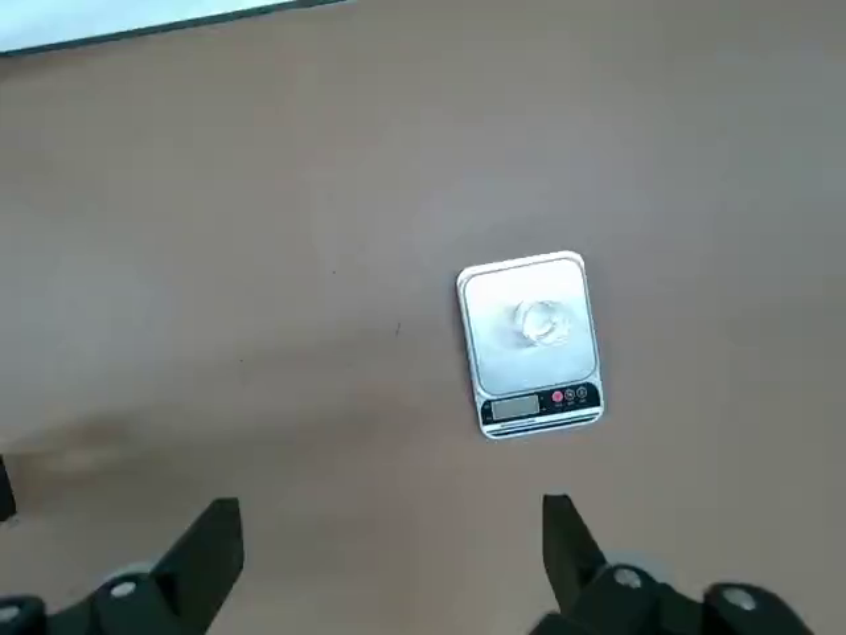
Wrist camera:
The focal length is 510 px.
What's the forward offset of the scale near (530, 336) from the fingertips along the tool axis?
0.417 m
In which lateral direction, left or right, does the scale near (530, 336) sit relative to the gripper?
right
